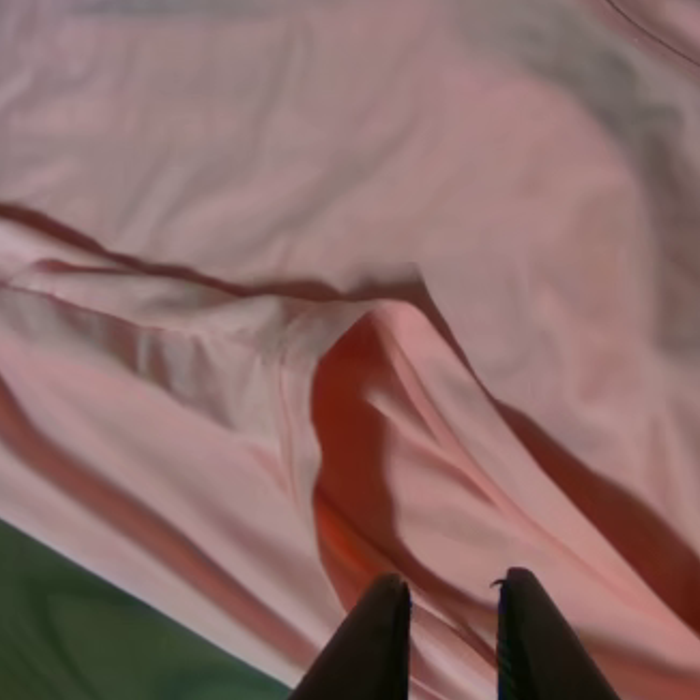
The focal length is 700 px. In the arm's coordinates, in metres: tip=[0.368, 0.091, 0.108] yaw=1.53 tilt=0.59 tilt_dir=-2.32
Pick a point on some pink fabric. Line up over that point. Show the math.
Pink fabric: pixel (443, 284)
Where the gripper would land: (638, 473)
Error right in the picture ≈ -0.063 m
Error up in the picture ≈ 0.055 m
Picture right, in the arm's axes = (cos(yaw), sin(yaw)) = (cos(1.53), sin(1.53)) = (0.041, 0.999)
Picture up, in the arm's axes = (-sin(yaw), cos(yaw)) = (-0.999, 0.041)
Move = error right × picture right + error up × picture up = -0.063 × (0.041, 0.999) + 0.055 × (-0.999, 0.041) = (-0.058, -0.061) m
Goal = tip + move = (0.368, 0.091) + (-0.058, -0.061) = (0.310, 0.030) m
Length of the move = √((-0.058)² + (-0.061)²) = 0.084 m
Lined up before moving (within 0.02 m)? 0.084 ≥ 0.02, so no
